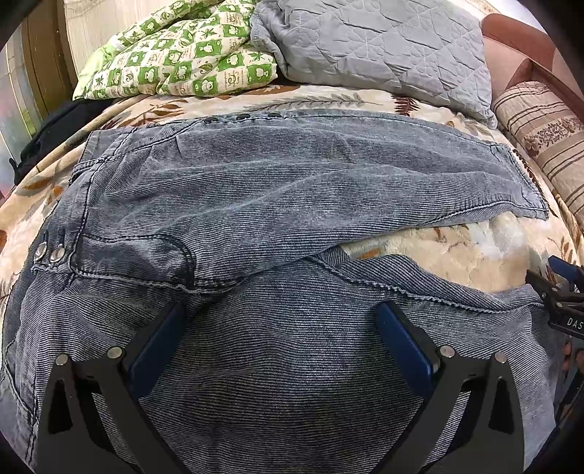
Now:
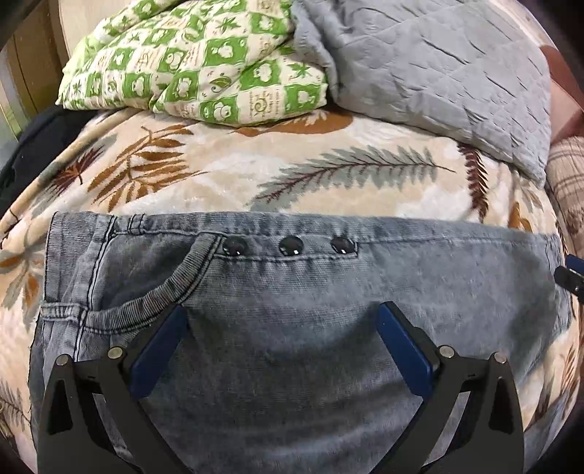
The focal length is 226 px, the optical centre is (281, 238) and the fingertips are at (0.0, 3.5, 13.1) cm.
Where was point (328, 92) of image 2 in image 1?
[278, 69]
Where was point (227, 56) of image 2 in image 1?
[209, 51]
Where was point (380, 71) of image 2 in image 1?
[309, 48]
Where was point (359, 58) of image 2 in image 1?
[294, 42]
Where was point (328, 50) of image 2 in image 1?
[275, 42]
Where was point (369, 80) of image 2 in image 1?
[303, 55]
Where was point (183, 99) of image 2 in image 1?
[181, 80]
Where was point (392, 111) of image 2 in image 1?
[326, 75]
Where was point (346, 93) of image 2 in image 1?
[292, 69]
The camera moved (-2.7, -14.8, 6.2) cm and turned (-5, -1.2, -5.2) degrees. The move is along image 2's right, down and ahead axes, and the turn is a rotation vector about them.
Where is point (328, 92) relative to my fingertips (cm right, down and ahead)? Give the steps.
Match in image 1: (278, 69)
Lens distortion: too large to triangulate
Estimated depth ≈ 23.7 cm
Right of the camera ≈ 6.0 cm
Down from the camera ≈ -18.6 cm
Offset = (right, down, depth) - fingertips = (6.0, -18.6, 23.7) - (0.0, 3.5, 13.1) = (6.0, -22.1, 10.6) cm
Is that point where the fingertips would close? no
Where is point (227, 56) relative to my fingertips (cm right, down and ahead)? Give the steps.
Match in image 1: (209, 51)
Lens distortion: too large to triangulate
Estimated depth ≈ 17.0 cm
Right of the camera ≈ -5.4 cm
Down from the camera ≈ -18.7 cm
Offset = (right, down, depth) - fingertips = (-5.4, -18.7, 17.0) - (0.0, 3.5, 13.1) = (-5.4, -22.2, 3.9) cm
Is that point where the fingertips would close? no
